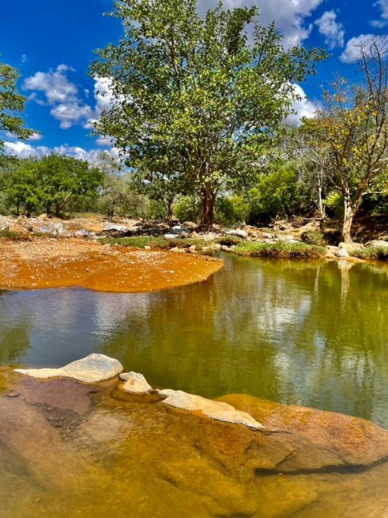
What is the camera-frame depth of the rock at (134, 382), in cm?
444.5
